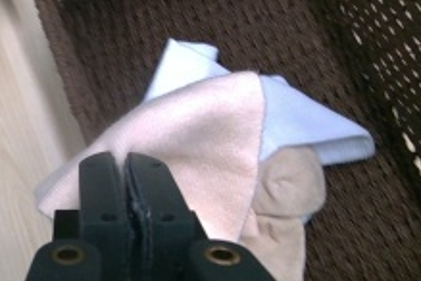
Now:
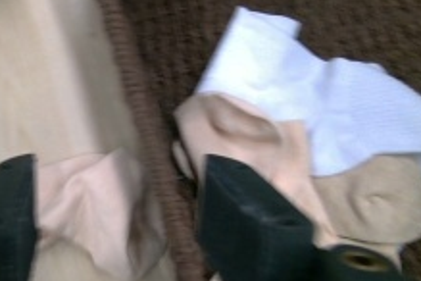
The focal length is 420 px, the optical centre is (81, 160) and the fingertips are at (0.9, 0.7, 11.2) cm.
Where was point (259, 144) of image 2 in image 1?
[188, 145]
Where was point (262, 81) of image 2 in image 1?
[190, 96]
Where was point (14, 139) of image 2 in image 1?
out of view
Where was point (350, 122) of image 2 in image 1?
[260, 123]
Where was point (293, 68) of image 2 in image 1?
[213, 84]
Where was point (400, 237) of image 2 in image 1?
[303, 210]
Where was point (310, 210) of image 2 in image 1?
[233, 194]
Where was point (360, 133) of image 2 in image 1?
[268, 131]
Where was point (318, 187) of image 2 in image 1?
[237, 175]
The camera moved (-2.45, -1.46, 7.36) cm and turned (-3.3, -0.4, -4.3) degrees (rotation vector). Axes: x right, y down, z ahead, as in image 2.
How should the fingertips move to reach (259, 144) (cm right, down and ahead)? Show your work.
Same point in image 1: (188, 145)
Lens distortion: small
Corrected for the turn = (188, 145) rotated by (3.3, 0.4, 4.3) degrees = (193, 129)
Disparity in x = 193 − 259 = -66 px
Pixels from centre = 193 − 81 = 112 px
Depth = (focal length × move right − pixels from centre × move ahead) / disparity = (420 × (-2.45) − 112 × 7.36) / (-66) = (-1029 − 824.32) / (-66) = -1853.32 / (-66) = 28.1 cm
Right of the camera = (x − centre x) × depth / focal length = (259 − 81) × 28.1 / 420 = 11.9 cm
Down from the camera = (y − centre y) × depth / focal length = (144 − 160) × 28.1 / 420 = -1.1 cm
From the fingertips = (right, down, depth) − fingertips = (11.9, -1.1, 28.1) − (0.9, 0.7, 11.2) = (11.0, -1.8, 16.9) cm
Would the fingertips close on that exact spot? no
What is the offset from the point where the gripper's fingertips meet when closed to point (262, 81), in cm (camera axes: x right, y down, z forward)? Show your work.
Same point in image 1: (190, 96)
Lens distortion: small
Corrected for the turn = (190, 96) rotated by (3.3, 0.4, 4.3) degrees = (200, 79)
Disparity in x = 200 − 262 = -62 px
Pixels from centre = 200 − 81 = 119 px
Depth = (focal length × move right − pixels from centre × move ahead) / disparity = (420 × (-2.45) − 119 × 7.36) / (-62) = (-1029 − 875.84) / (-62) = -1904.84 / (-62) = 30.7 cm
Right of the camera = (x − centre x) × depth / focal length = (262 − 81) × 30.7 / 420 = 13.2 cm
Down from the camera = (y − centre y) × depth / focal length = (81 − 160) × 30.7 / 420 = -5.8 cm
From the fingertips = (right, down, depth) − fingertips = (13.2, -5.8, 30.7) − (0.9, 0.7, 11.2) = (12.3, -6.5, 19.5) cm
Would the fingertips close on that exact spot? no
